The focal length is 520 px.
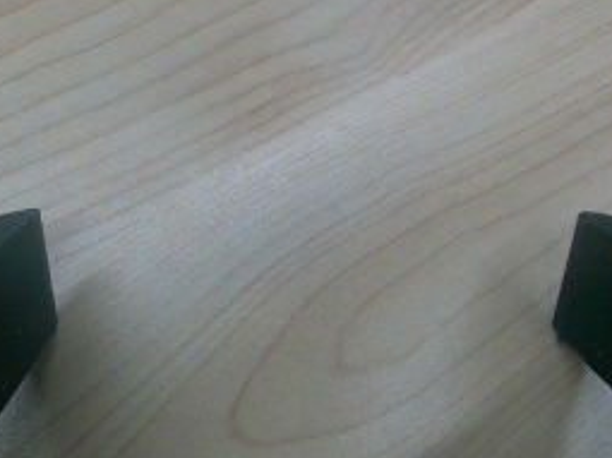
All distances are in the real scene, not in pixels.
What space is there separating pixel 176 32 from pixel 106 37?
19mm

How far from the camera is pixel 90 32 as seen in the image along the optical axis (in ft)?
0.440

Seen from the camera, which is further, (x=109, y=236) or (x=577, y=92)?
(x=577, y=92)

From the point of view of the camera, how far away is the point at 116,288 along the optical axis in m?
0.109

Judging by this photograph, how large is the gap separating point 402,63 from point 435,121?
1.9cm

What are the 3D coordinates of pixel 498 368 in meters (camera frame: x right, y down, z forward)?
(0.039, 0.029, 0.111)

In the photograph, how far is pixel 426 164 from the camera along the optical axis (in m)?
0.125

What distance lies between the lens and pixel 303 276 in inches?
4.41

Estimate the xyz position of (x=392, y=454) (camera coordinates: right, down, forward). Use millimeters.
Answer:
(17, 44, 103)

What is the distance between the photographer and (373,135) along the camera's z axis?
0.417 feet

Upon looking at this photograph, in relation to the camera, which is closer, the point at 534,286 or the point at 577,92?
the point at 534,286

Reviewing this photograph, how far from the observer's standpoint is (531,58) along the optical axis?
140 millimetres

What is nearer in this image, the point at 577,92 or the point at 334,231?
the point at 334,231

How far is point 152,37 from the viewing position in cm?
13.5

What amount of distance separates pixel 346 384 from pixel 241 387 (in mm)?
21

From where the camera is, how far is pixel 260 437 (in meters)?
0.102

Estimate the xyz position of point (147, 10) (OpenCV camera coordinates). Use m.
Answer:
(-0.043, -0.060, 0.138)

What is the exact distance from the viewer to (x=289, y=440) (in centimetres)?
10.2

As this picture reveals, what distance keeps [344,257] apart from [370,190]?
0.058 feet

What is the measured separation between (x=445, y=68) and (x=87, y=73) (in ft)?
0.303

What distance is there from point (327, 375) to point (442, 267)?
0.034 metres
